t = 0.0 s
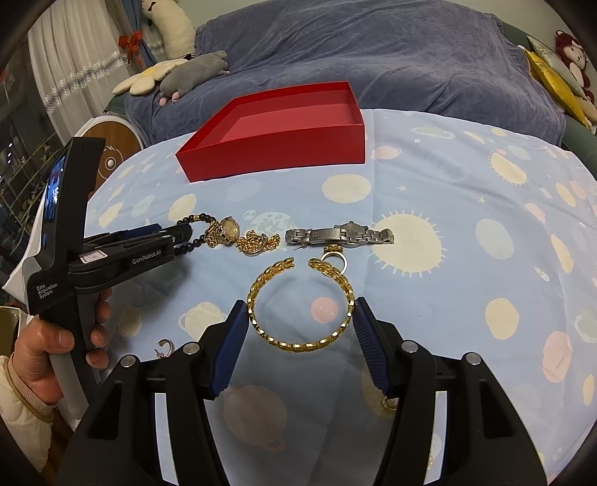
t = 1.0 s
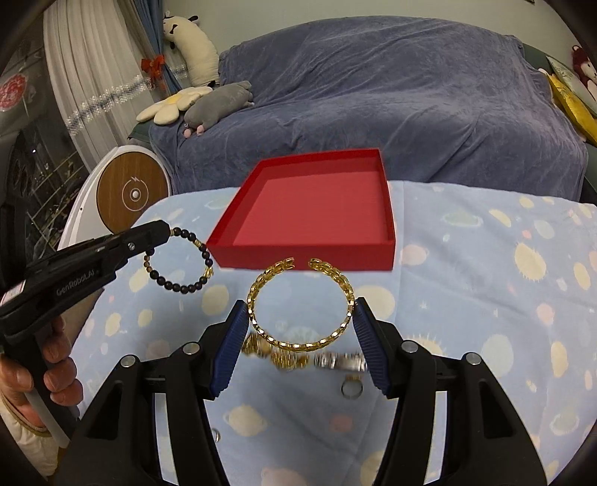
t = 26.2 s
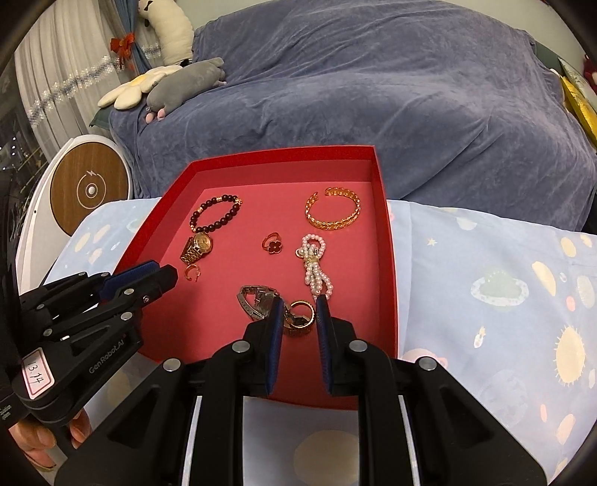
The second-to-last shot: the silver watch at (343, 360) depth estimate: 19.5 centimetres.
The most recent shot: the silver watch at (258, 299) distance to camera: 17.6 centimetres.
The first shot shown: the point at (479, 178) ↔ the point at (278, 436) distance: 31.0 centimetres.
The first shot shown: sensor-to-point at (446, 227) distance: 17.2 centimetres.
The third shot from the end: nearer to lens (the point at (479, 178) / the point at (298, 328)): The point at (298, 328).
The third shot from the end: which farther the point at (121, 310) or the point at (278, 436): The point at (121, 310).
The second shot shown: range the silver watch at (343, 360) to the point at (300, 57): 140.7 centimetres.
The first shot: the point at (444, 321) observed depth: 12.6 centimetres.
